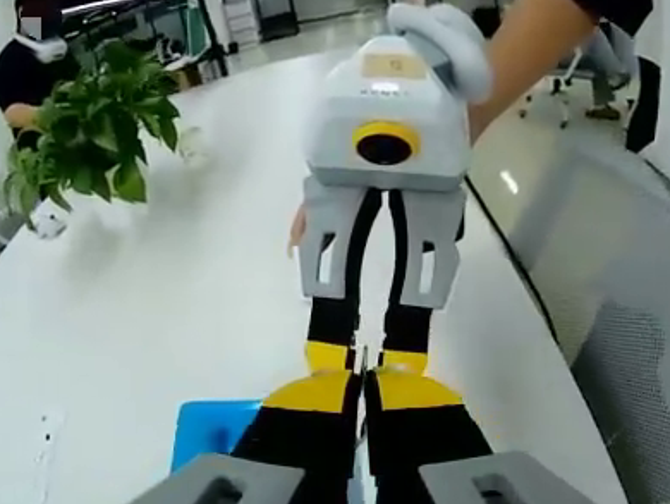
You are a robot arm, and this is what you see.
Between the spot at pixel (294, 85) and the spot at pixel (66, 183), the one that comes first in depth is the spot at pixel (66, 183).
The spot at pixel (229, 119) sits 40.0 inches from the camera.
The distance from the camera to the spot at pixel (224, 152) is 32.2 inches.
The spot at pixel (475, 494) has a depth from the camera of 1.9 inches.
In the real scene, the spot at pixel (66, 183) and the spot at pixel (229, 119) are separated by 25.1 inches, point to point.
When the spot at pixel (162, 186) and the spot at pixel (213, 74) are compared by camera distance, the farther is the spot at pixel (213, 74).
